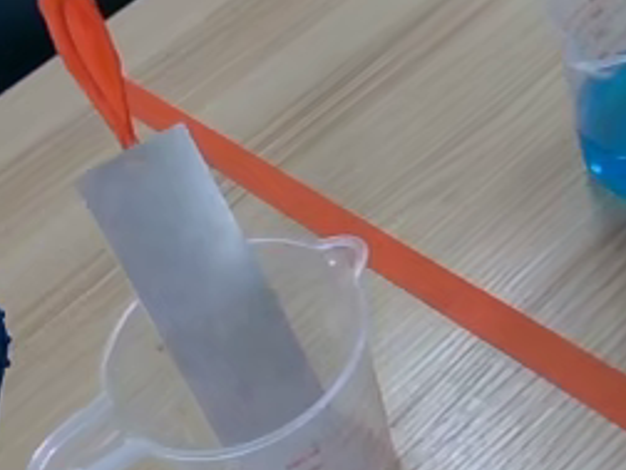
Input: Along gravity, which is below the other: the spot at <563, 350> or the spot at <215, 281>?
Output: The spot at <563, 350>
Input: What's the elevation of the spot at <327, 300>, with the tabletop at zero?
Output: Approx. 7.2 centimetres
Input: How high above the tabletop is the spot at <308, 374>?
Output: Approx. 4.9 centimetres
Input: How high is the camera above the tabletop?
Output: Approx. 31.5 centimetres
